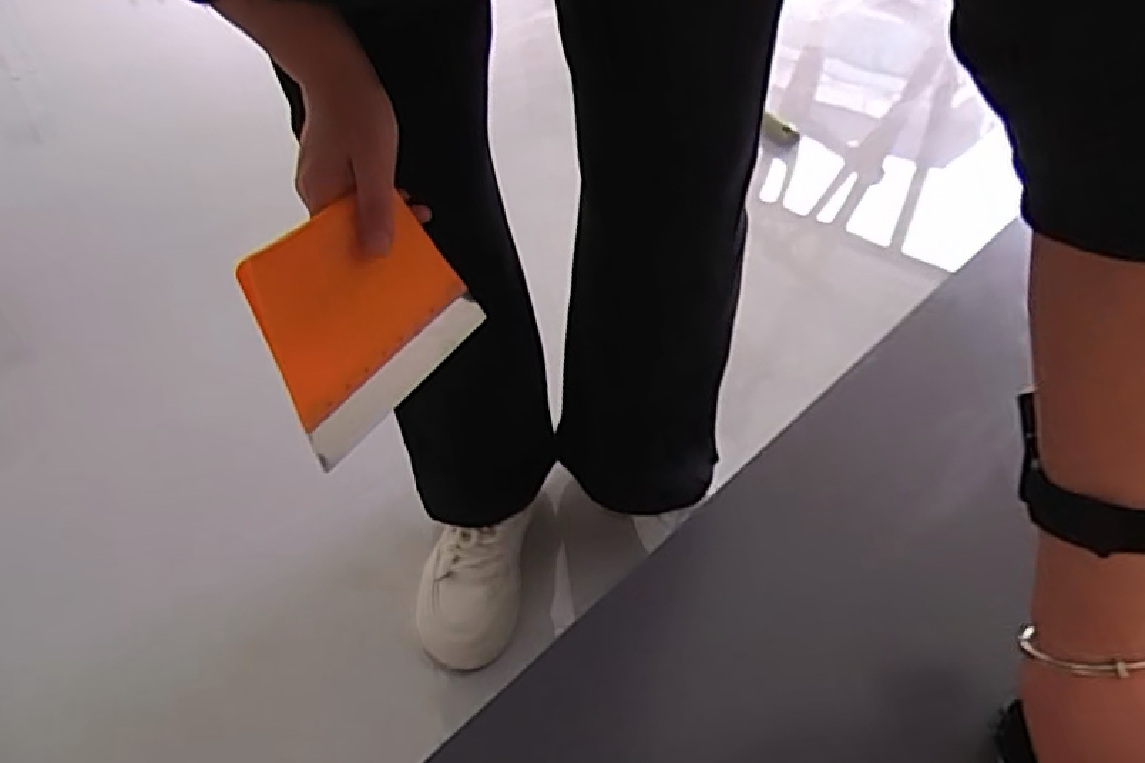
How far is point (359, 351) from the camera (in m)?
0.498
